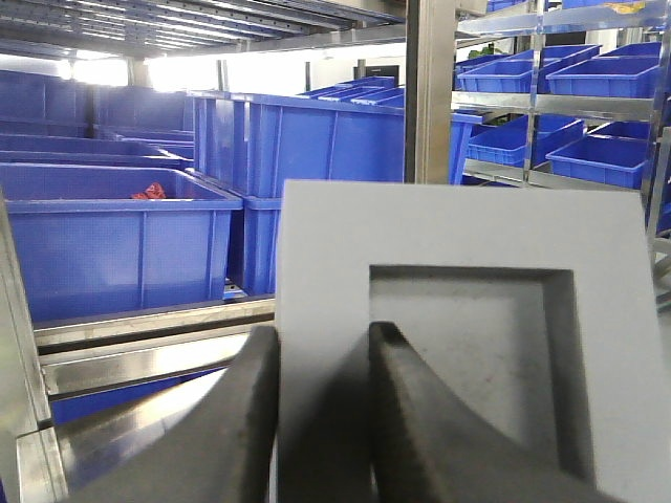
Operator: Find the depth of the blue bin located at [116, 241].
Robot: The depth of the blue bin located at [116, 241] is 27.9 inches.
Operator: Please tell me the depth of point [572, 236] as seen from the camera.
Robot: The image puts point [572, 236] at a depth of 4.5 inches.
